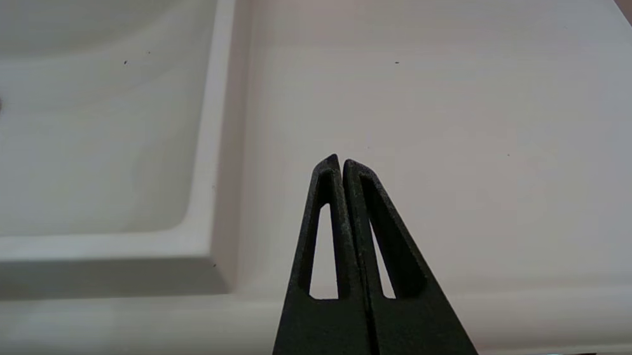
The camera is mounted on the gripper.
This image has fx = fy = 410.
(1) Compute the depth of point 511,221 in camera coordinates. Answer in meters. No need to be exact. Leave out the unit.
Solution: 0.27
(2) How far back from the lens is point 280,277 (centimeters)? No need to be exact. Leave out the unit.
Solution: 25
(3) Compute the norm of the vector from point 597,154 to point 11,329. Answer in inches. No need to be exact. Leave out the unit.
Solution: 16
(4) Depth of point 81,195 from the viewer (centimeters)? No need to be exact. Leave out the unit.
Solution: 33
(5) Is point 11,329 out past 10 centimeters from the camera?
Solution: Yes
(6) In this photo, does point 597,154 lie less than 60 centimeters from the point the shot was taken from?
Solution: Yes
